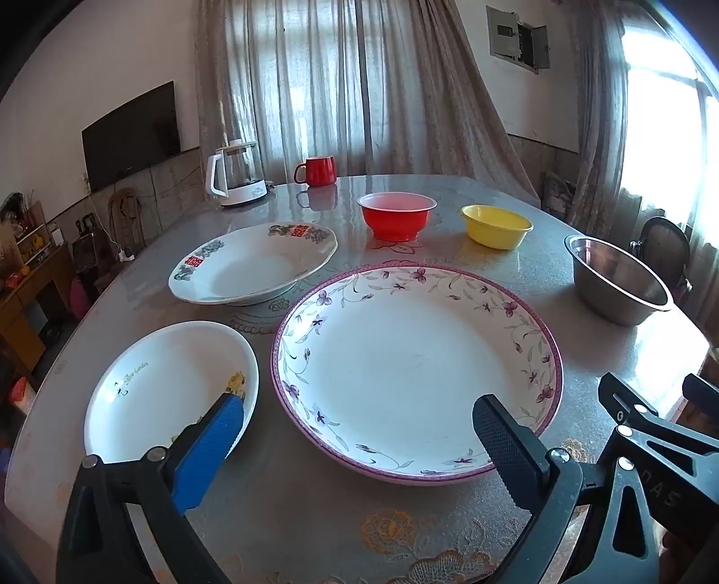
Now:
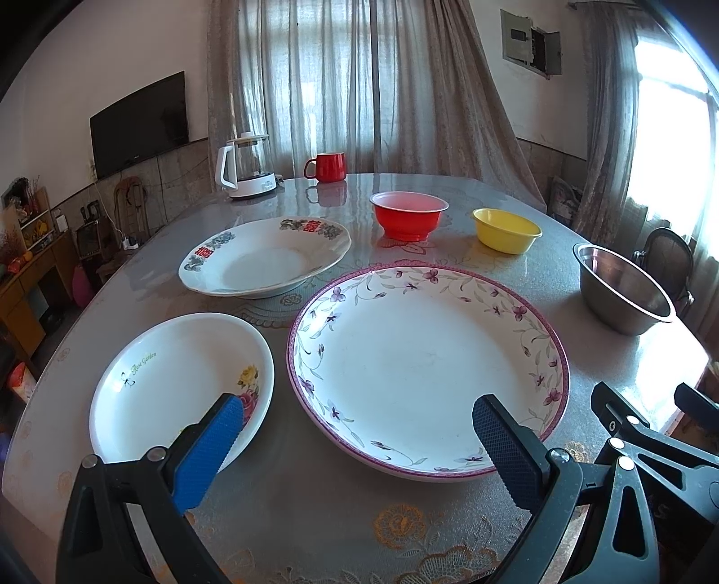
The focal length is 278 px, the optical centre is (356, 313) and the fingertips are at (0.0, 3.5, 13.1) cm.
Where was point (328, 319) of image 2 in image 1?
[314, 323]
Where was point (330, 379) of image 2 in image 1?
[315, 383]
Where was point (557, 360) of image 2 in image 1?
[549, 355]
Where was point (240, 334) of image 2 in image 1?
[227, 341]
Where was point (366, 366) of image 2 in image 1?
[352, 369]
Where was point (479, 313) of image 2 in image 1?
[468, 311]
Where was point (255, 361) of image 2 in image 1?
[241, 367]
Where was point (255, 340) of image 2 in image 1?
[241, 347]
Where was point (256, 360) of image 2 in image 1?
[242, 366]
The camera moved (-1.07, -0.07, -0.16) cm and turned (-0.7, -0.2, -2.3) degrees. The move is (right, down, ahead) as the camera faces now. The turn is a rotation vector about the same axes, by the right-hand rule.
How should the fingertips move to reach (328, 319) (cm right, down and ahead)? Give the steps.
In image 1: (314, 323)
Lens distortion: small
With the camera's turn undone = (314, 323) rotated by (0.7, 0.2, 2.3) degrees = (315, 318)
Shift in x = 315 − 328 = -13 px
Pixels from centre = 315 − 356 = -41 px
Depth = (focal length × move right − pixels from centre × move ahead) ÷ shift = (278 × (-1.07) − (-41) × (-0.16)) ÷ (-13) = (-297.46 − 6.56) ÷ (-13) = -304.02 ÷ (-13) = 23.4 cm
Right of the camera = (x − centre x) × depth ÷ focal length = (328 − 356) × 23.4 ÷ 278 = -2.4 cm
Down from the camera = (y − centre y) × depth ÷ focal length = (319 − 313) × 23.4 ÷ 278 = 0.5 cm
Offset = (right, down, depth) − fingertips = (-2.4, 0.5, 23.4) − (0.0, 3.5, 13.1) = (-2.4, -3.0, 10.3) cm
Between the fingers? no
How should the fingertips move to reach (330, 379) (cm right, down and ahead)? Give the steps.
In image 1: (315, 383)
Lens distortion: small
With the camera's turn undone = (315, 383) rotated by (0.7, 0.2, 2.3) degrees = (313, 378)
Shift in x = 313 − 330 = -17 px
Pixels from centre = 313 − 356 = -43 px
Depth = (focal length × move right − pixels from centre × move ahead) ÷ shift = (278 × (-1.07) − (-43) × (-0.16)) ÷ (-17) = (-297.46 − 6.88) ÷ (-17) = -304.34 ÷ (-17) = 17.9 cm
Right of the camera ≈ -1.7 cm
Down from the camera ≈ 4.4 cm
Offset = (right, down, depth) − fingertips = (-1.7, 4.4, 17.9) − (0.0, 3.5, 13.1) = (-1.7, 0.9, 4.8) cm
Between the fingers? no
